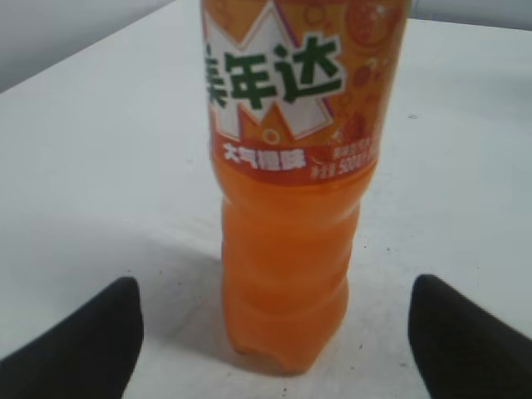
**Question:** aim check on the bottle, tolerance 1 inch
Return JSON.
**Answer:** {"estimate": false}

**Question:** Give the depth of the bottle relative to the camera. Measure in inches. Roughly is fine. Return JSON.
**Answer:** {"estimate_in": 4}

